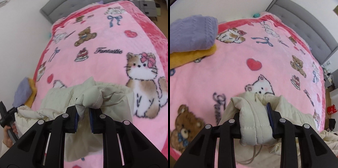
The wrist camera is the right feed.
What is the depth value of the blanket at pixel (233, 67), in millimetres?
354
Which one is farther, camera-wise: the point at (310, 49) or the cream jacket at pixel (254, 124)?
point at (310, 49)
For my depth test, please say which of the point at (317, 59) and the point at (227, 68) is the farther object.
point at (317, 59)
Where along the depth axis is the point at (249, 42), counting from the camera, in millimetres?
477
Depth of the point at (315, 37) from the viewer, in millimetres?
974
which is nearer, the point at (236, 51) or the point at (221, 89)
point at (221, 89)
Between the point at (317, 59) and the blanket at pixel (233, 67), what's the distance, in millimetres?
1645
